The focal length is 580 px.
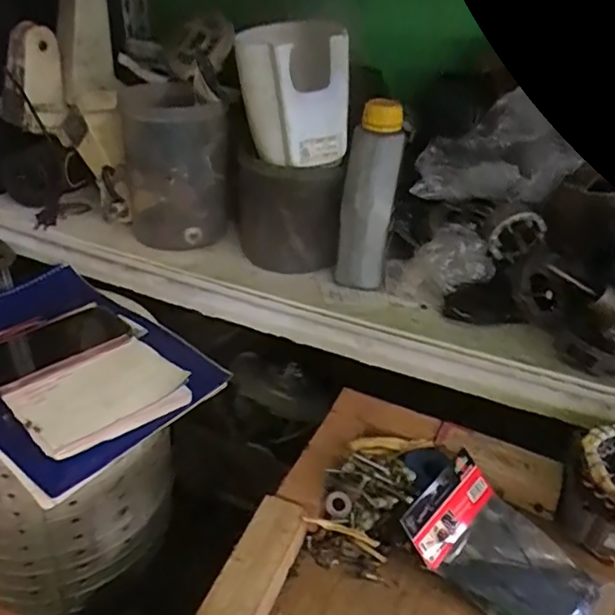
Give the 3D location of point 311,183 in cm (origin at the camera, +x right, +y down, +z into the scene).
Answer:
(0.4, -13.6, 63.5)

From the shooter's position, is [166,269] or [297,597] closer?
[297,597]

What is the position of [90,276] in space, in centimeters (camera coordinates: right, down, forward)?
(-28.0, -4.0, 74.9)

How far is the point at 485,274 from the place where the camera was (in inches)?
25.75

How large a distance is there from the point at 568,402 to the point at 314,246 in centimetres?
32.1

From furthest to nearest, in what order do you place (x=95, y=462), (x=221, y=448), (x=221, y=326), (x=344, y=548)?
1. (x=221, y=326)
2. (x=221, y=448)
3. (x=95, y=462)
4. (x=344, y=548)

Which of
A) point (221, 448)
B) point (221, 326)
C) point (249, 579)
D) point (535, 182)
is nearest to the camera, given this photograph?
point (249, 579)

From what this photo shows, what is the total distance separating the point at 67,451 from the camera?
0.522 meters

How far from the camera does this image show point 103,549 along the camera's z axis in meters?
0.670

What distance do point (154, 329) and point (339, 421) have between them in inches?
10.24

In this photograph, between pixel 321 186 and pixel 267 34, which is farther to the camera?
pixel 321 186

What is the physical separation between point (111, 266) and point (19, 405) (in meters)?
0.231

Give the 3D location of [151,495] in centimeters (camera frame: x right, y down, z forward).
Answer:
(-19.2, 23.1, 71.2)

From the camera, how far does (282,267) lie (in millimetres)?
692

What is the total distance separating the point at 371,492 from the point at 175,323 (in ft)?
1.606

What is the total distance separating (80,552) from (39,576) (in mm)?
55

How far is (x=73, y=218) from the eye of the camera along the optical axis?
78.0 centimetres

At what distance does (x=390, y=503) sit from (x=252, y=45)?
46.1 cm

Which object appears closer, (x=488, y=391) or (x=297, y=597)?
(x=297, y=597)

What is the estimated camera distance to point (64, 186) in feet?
2.721

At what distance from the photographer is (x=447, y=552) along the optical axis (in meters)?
0.479

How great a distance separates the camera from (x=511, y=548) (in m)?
0.494

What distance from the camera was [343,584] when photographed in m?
0.473
